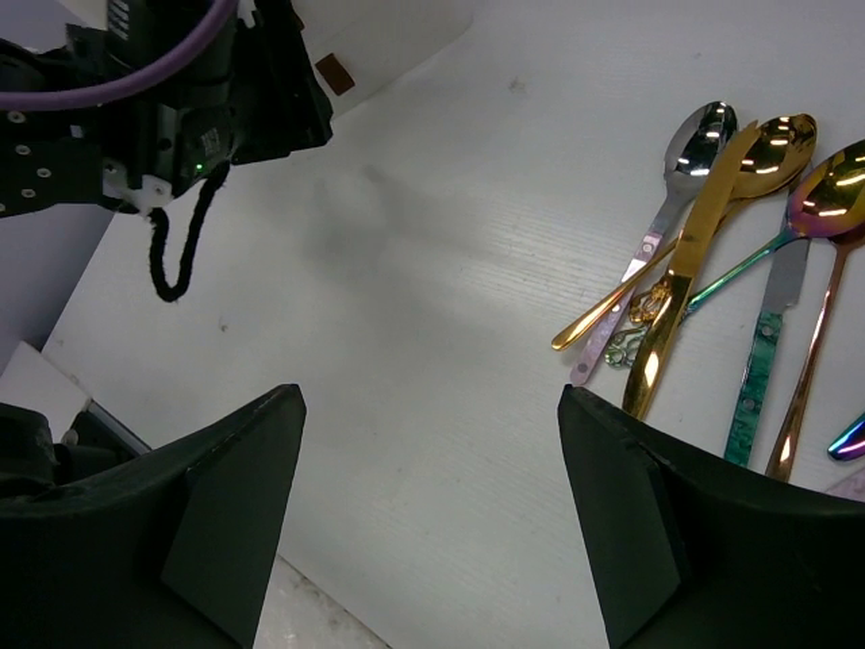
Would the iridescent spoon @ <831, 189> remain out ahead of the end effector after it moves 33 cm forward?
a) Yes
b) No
b)

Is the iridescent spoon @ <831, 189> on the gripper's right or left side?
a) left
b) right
b)

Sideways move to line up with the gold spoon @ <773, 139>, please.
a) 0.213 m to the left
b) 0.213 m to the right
b)

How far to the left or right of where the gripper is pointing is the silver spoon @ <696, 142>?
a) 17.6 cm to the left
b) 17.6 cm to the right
b)

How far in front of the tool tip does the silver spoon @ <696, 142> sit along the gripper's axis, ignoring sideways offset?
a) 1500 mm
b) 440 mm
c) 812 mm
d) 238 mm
d)

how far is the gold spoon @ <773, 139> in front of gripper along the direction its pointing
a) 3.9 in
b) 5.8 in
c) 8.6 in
c)

